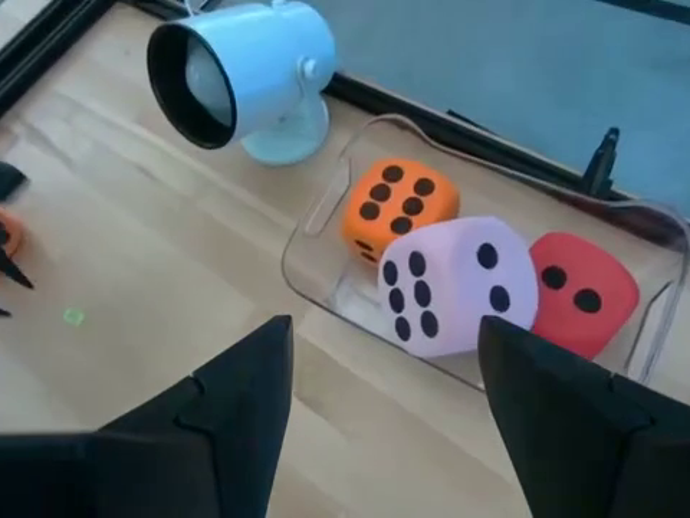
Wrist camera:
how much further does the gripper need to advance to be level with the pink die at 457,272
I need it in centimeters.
16.8 centimeters.
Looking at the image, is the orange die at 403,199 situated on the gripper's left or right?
Right.
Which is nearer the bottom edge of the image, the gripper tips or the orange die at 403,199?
The gripper tips.
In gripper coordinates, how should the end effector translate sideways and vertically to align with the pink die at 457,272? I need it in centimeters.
Right: 5.6 centimeters, down: 5.2 centimeters.
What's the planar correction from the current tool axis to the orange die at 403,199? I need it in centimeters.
Right: 3.3 centimeters, down: 3.2 centimeters.
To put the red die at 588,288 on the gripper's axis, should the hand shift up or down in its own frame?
Down.
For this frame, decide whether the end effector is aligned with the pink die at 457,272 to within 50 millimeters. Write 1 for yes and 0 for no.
0
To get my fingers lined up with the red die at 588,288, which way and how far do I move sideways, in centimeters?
Right: 16.1 centimeters.
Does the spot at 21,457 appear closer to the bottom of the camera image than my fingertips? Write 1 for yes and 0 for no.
1.
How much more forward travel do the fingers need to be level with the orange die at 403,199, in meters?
0.278 meters.
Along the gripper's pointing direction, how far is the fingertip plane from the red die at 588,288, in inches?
8.2 inches.
